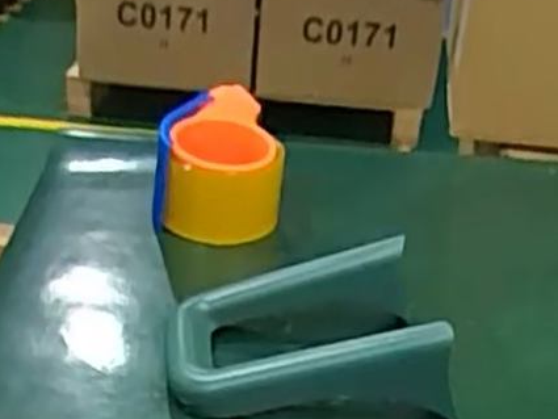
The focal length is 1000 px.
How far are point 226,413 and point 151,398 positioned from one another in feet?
0.168

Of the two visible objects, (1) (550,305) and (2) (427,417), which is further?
(1) (550,305)

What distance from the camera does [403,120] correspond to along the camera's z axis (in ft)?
8.932

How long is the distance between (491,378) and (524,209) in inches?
8.69

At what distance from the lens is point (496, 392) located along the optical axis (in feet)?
2.036

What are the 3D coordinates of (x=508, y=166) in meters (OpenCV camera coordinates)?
(0.200, -0.036, 0.891)

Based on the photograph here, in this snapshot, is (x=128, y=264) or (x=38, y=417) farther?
(x=128, y=264)

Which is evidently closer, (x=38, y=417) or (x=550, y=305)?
(x=38, y=417)

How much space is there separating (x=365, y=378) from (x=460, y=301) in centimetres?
15.6

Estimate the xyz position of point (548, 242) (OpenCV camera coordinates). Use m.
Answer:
(0.206, 0.026, 0.776)

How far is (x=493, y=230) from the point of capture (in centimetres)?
77.6

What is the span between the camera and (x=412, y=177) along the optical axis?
853 mm

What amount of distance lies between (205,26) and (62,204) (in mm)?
1894

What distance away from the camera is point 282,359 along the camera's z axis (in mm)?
543

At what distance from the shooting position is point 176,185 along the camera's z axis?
725mm

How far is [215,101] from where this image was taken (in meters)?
0.785

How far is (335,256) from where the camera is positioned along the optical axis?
630mm

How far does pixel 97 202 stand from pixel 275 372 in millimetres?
307

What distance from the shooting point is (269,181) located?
2.420 feet

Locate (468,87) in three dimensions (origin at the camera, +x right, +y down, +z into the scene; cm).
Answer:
(19.0, -12.1, 103.5)

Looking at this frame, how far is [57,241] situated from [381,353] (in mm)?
279
